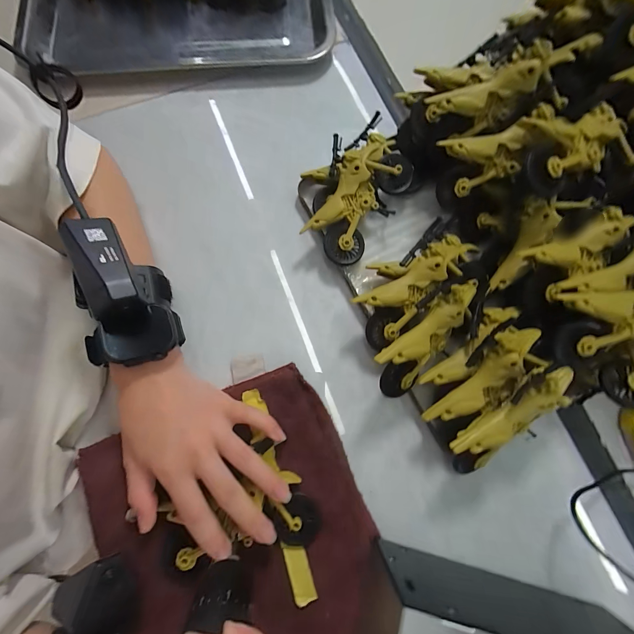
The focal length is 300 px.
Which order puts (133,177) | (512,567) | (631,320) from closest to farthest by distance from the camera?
(631,320), (512,567), (133,177)

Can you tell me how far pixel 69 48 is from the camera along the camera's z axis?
0.34 meters

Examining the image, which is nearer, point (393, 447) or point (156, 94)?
point (393, 447)

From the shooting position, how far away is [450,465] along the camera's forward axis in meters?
0.26

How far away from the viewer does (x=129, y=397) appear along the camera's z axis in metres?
0.23

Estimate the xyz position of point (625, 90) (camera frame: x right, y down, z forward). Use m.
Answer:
(0.273, -0.200, 0.265)

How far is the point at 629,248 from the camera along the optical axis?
235 millimetres

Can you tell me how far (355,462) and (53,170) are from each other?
0.33 meters

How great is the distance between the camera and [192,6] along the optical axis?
350 mm

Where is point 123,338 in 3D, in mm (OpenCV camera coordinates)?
(-153, 17, 236)

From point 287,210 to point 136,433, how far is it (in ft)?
0.78

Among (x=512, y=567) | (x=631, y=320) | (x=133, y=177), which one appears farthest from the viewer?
(x=133, y=177)

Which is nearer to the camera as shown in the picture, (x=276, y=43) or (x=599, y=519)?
(x=599, y=519)

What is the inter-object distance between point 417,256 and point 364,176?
0.09 m

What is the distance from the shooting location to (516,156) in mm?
255

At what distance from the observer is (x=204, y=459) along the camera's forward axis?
0.708 feet

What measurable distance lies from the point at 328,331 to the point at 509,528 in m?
0.22

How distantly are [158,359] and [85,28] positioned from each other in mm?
414

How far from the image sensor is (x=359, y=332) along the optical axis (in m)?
0.28

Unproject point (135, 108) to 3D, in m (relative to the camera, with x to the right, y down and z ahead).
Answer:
(-0.202, -0.232, 0.334)

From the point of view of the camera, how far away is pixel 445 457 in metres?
0.26

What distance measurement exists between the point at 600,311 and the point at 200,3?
1.702 feet
